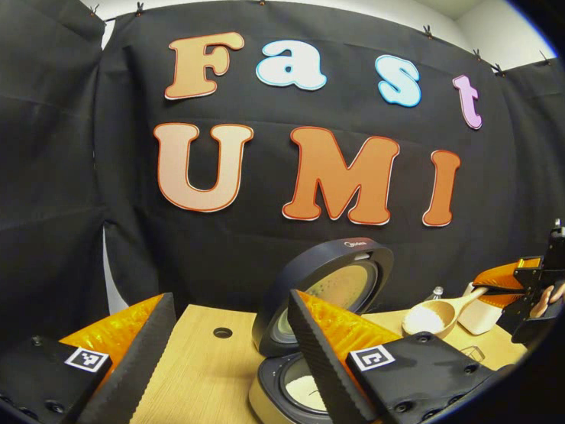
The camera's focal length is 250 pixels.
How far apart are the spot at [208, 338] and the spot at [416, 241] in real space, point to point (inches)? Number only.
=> 30
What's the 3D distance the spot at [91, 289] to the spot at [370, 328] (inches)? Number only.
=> 38
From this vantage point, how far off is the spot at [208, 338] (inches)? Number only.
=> 23
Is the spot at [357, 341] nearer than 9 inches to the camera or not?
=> Yep.
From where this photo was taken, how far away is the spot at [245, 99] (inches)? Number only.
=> 27
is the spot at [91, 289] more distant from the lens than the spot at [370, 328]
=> Yep.
